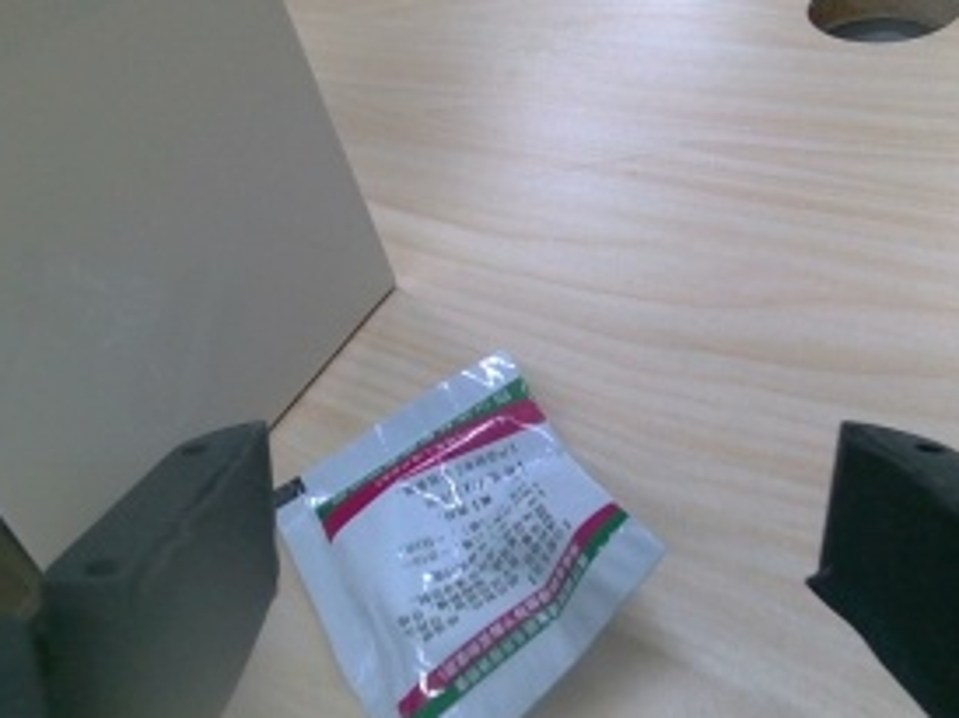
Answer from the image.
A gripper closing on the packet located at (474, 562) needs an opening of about 70 mm.
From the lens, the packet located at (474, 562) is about 170 mm away.
